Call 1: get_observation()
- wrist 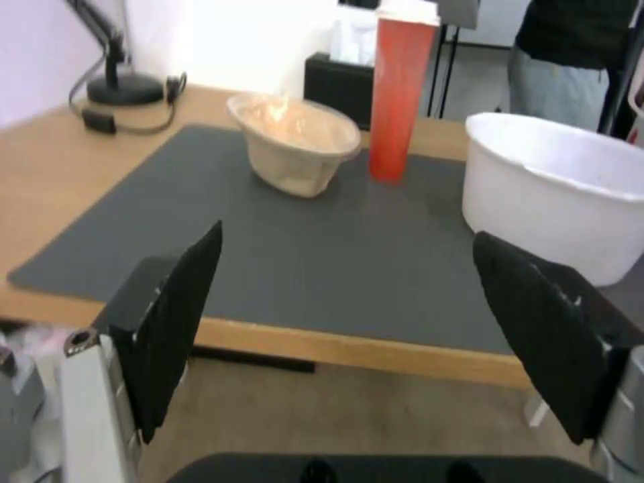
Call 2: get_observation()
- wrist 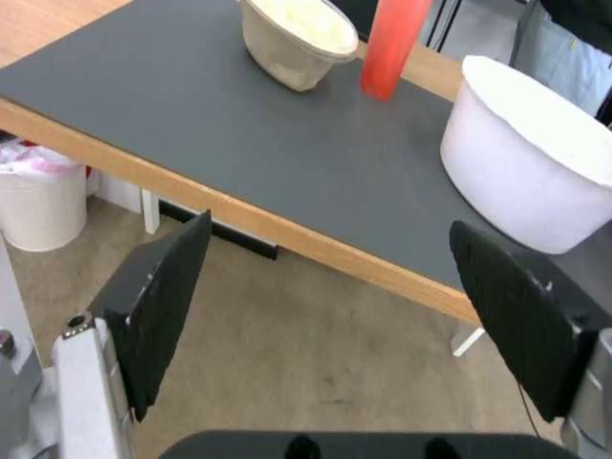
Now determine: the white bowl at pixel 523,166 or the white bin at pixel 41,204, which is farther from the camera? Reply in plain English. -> The white bin is more distant.
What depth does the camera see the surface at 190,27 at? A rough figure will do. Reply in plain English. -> Its depth is about 41 centimeters.
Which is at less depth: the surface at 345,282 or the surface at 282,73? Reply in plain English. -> The surface at 282,73 is closest.
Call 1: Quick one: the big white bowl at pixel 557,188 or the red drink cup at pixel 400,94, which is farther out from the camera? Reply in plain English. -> The red drink cup is further away.
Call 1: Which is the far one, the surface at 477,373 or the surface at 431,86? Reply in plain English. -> The surface at 431,86 lies farther out.
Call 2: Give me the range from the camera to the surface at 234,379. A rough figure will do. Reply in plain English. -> Its depth is about 95 centimeters.
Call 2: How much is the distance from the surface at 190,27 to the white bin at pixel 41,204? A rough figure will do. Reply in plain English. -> About 77 centimeters, straight-line.
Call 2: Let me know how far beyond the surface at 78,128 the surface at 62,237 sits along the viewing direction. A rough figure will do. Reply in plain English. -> Estimated 74 centimeters.
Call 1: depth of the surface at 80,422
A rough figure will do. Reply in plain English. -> It's about 6 centimeters away.
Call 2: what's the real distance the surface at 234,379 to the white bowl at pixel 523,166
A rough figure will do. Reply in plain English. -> It's about 87 centimeters.
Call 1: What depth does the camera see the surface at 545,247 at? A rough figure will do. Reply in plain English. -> The camera is 34 centimeters from the surface at 545,247.
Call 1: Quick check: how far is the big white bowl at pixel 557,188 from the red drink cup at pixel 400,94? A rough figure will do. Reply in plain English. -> About 21 centimeters.
